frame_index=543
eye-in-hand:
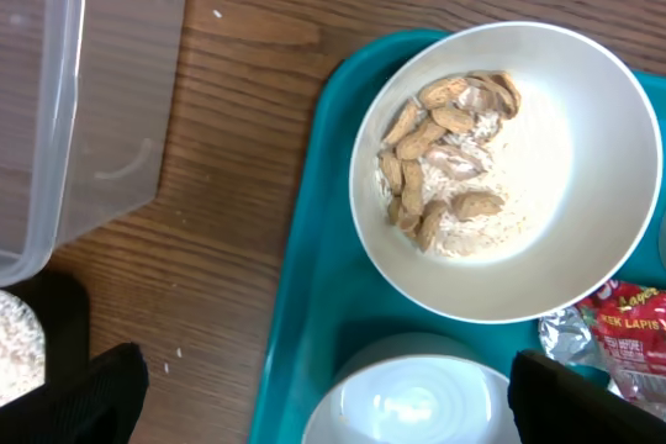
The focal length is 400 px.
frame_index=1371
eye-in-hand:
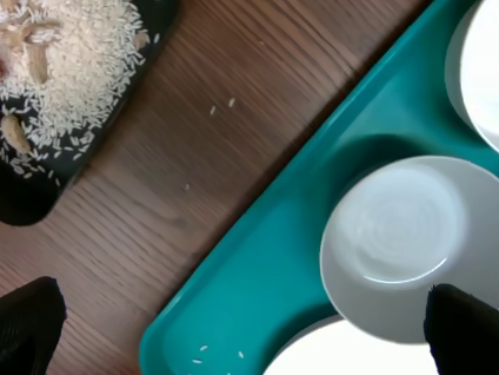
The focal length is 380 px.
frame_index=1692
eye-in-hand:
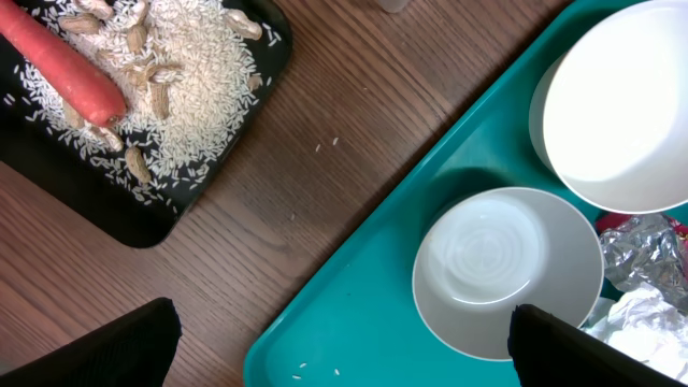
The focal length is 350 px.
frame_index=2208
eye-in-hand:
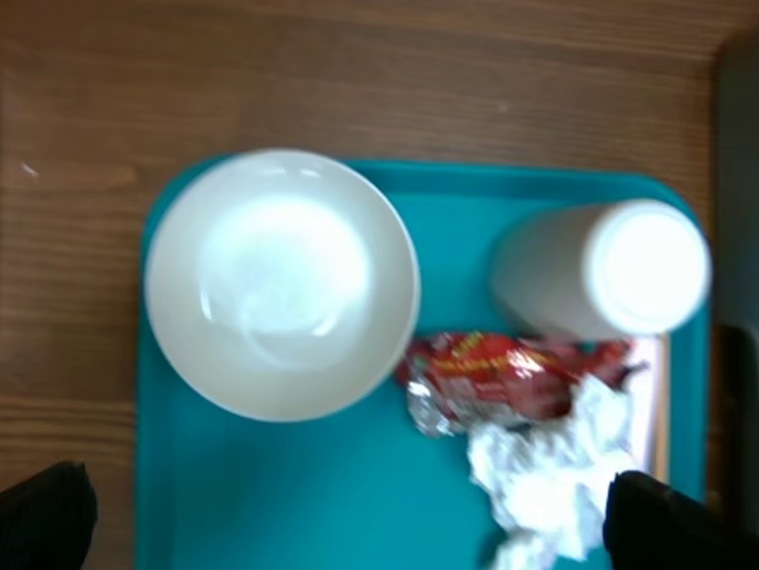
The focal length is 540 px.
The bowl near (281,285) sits 18.4 cm from the gripper's fingertips.
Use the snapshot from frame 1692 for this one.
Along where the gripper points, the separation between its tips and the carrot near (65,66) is 16.9 cm.
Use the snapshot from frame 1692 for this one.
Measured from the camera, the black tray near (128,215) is 26.3 cm away.
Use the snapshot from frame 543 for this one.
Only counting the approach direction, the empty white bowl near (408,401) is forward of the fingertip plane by 9.0 cm.
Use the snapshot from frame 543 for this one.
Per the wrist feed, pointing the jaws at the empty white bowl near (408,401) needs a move down.
